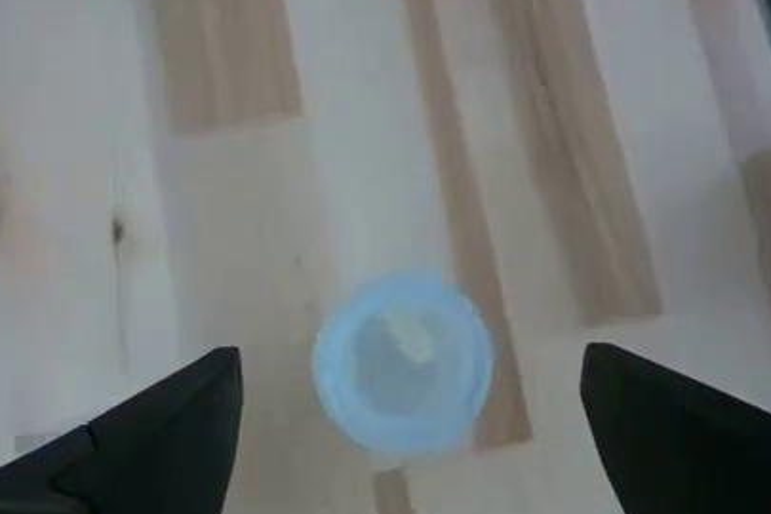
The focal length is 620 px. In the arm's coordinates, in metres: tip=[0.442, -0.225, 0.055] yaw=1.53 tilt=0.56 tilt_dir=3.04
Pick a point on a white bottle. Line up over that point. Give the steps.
White bottle: at (402, 370)
Going straight down, the gripper lands at: (413, 374)
Gap right in the image ≈ -0.002 m
Gap up in the image ≈ 0.001 m
Image right, in the arm's axes = (cos(yaw), sin(yaw)) = (cos(1.53), sin(1.53)) = (0.041, 0.999)
Image up, in the arm's axes = (-sin(yaw), cos(yaw)) = (-0.999, 0.041)
Move = gap right × image right + gap up × image up = -0.002 × (0.041, 0.999) + 0.001 × (-0.999, 0.041) = (-0.001, -0.002) m
Goal = tip + move = (0.442, -0.225) + (-0.001, -0.002) = (0.441, -0.227) m
Length of the move = √((-0.001)² + (-0.002)²) = 0.002 m
Lined up to begin with (within 0.02 m)? 0.002 < 0.02, so yes
